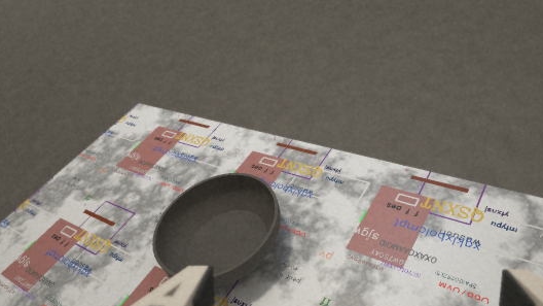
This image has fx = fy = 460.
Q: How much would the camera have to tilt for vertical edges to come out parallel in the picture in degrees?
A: Roughly 40°.
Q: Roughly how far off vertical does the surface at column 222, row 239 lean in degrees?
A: Roughly 90°.
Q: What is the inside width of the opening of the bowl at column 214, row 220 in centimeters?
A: Roughly 12.4 cm.
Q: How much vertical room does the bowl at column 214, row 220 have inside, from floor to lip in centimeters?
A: Roughly 3.7 cm.
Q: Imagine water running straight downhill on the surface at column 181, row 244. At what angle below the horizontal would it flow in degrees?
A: Roughly 42°.
